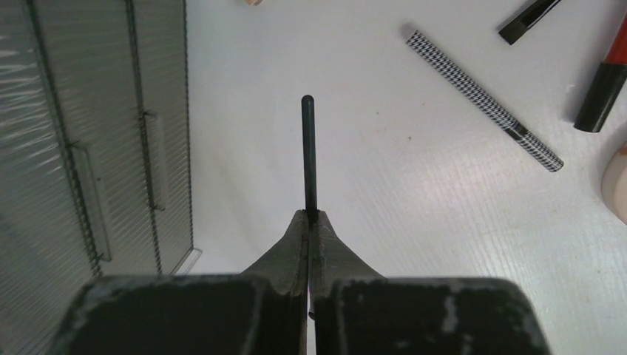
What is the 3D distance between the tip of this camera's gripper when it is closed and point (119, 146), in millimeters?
108

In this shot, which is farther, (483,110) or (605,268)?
(605,268)

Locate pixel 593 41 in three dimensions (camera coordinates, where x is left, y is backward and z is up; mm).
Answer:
(-154, -175, 76)

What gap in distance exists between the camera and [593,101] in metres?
0.181

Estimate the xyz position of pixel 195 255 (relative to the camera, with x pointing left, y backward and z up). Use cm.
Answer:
(11.5, -30.4, -7.4)

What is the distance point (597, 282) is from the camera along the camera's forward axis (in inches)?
9.78

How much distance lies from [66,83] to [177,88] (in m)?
0.084

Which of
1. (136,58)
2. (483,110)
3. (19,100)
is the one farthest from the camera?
(483,110)

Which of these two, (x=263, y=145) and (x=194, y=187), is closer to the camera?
(x=263, y=145)

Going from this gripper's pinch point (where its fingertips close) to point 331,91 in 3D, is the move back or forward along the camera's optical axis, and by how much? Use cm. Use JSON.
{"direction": "forward", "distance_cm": 6.4}

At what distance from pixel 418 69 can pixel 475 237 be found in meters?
0.140

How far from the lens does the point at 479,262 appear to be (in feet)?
0.851

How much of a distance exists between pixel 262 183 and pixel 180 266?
0.353 feet

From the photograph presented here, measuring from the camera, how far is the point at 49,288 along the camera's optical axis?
142 mm

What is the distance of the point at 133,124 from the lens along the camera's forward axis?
17.4 cm

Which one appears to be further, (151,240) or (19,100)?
(151,240)

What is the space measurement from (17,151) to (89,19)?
0.201 ft

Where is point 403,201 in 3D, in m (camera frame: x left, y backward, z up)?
(-0.068, -0.245, -0.018)

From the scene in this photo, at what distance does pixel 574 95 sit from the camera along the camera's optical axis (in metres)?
0.189

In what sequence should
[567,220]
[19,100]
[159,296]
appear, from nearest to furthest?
[159,296] < [19,100] < [567,220]

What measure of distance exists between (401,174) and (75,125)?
19.5 cm

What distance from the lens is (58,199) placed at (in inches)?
5.39

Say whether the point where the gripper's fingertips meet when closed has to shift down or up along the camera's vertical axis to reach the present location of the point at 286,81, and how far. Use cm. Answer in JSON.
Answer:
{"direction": "up", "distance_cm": 8.3}

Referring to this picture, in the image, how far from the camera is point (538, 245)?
242mm

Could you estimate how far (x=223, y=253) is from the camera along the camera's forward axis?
1.003 feet

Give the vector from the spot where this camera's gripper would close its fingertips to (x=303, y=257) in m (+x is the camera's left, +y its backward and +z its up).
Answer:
(0.002, 0.059, -0.004)
